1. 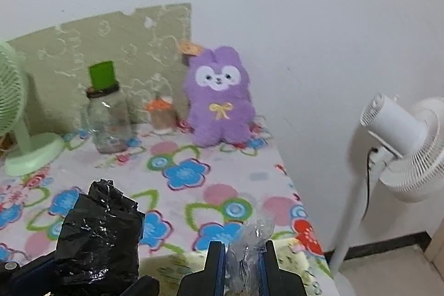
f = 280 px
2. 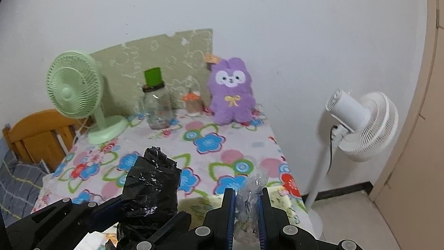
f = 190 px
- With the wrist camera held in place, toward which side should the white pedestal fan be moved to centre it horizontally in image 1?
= left
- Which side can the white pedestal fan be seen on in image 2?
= right
